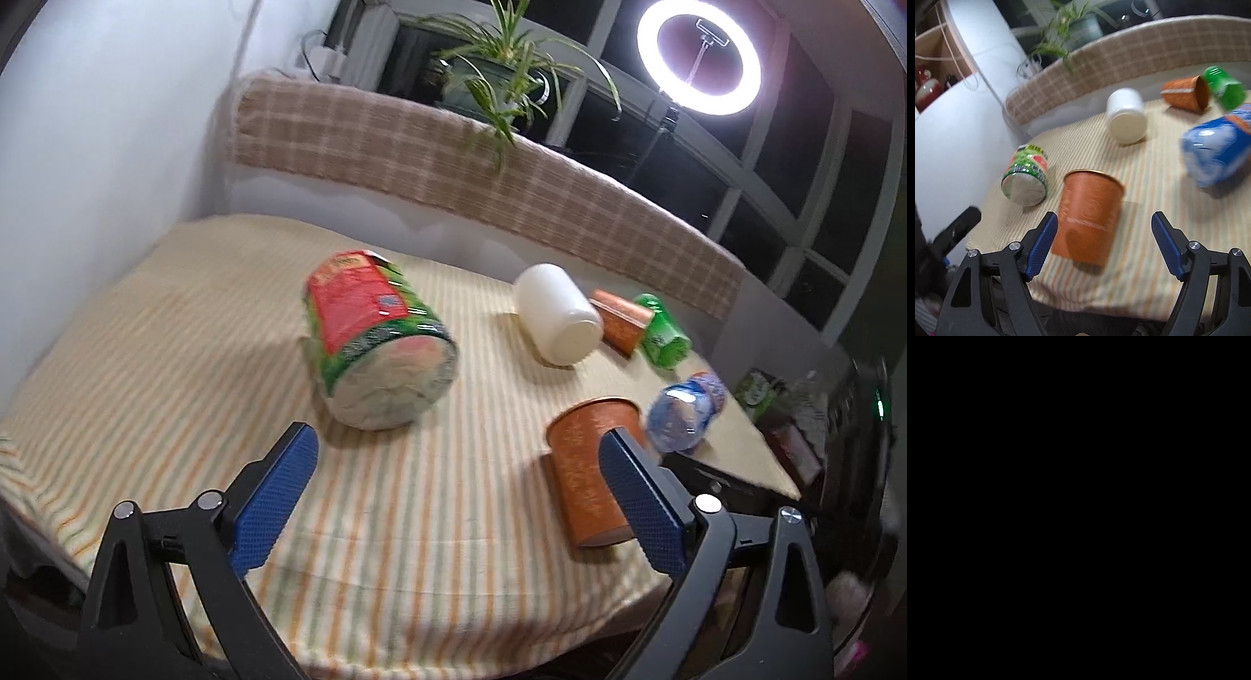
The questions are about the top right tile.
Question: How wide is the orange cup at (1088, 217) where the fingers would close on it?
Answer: 5.8 cm

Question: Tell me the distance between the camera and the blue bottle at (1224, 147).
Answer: 11.3 cm

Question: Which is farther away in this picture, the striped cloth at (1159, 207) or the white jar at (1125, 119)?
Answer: The white jar

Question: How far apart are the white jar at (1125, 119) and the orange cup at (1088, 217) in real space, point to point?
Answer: 16.0 cm

